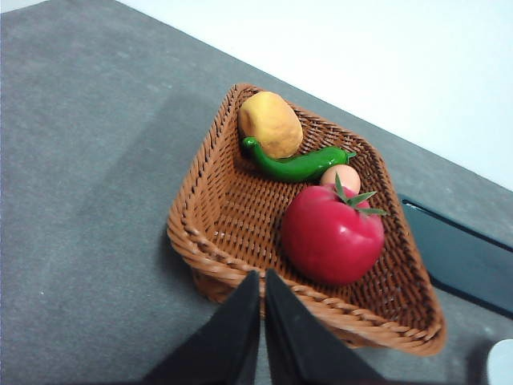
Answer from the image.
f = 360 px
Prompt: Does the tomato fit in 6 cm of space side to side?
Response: no

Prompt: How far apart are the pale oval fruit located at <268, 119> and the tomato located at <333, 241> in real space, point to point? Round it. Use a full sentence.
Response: The pale oval fruit located at <268, 119> and the tomato located at <333, 241> are 15 cm apart.

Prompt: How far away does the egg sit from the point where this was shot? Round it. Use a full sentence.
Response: The picture puts the egg at a depth of 39 cm.

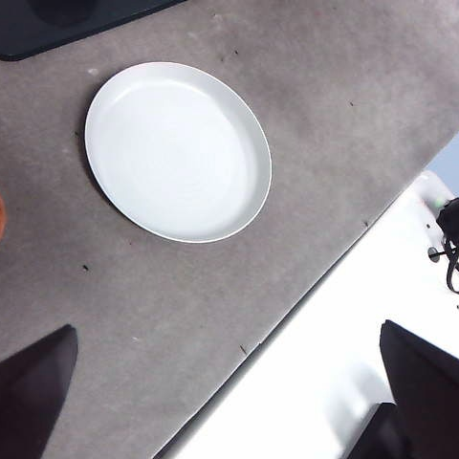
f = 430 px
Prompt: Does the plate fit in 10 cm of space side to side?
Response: no

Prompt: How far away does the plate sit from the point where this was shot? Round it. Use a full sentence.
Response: The picture puts the plate at a depth of 43 cm.

